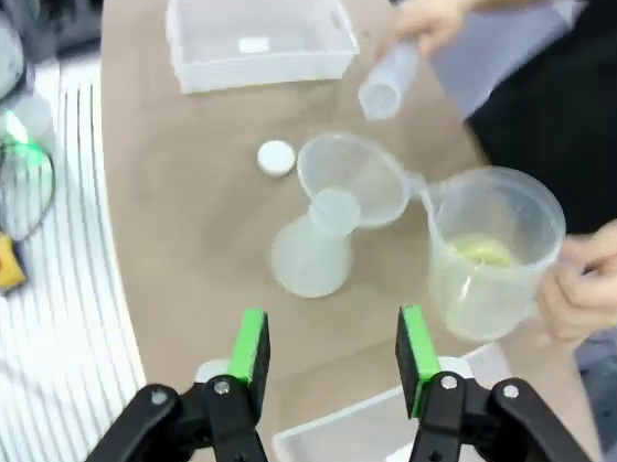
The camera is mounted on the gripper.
depth of pixel x=274, y=270: 51.2 cm
depth of pixel x=329, y=20: 64.4 cm
depth of pixel x=240, y=30: 65.9 cm
depth of pixel x=180, y=170: 54.1 cm
depth of pixel x=534, y=362: 51.5 cm
depth of pixel x=225, y=438: 8.6 cm
